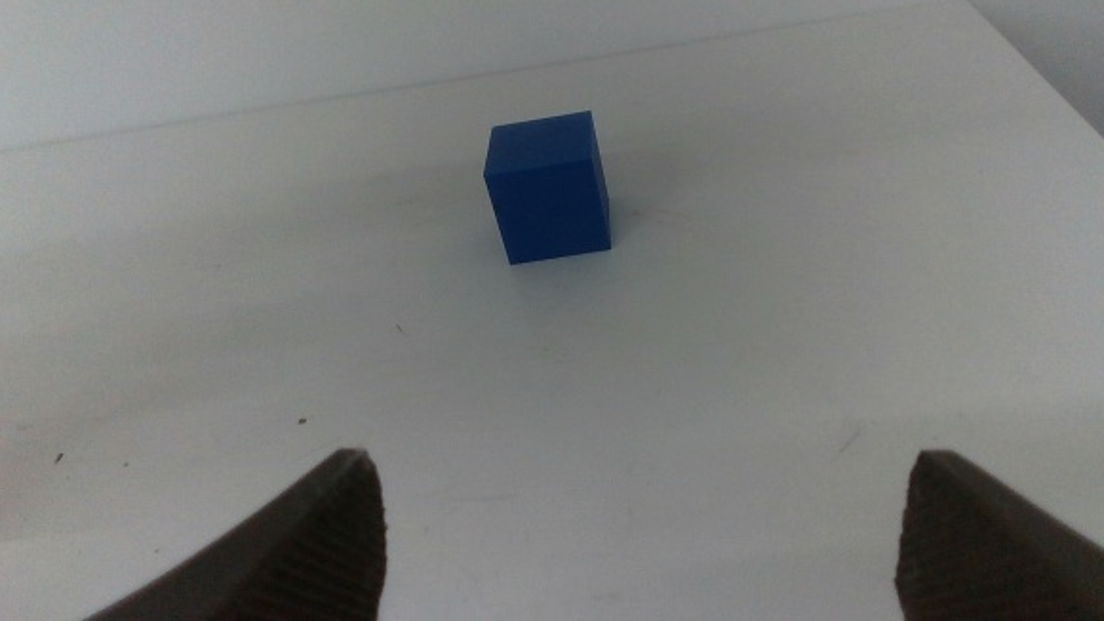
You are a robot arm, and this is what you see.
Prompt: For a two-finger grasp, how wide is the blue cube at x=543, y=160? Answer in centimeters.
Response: 5 cm.

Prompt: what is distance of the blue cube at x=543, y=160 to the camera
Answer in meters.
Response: 0.40 m.

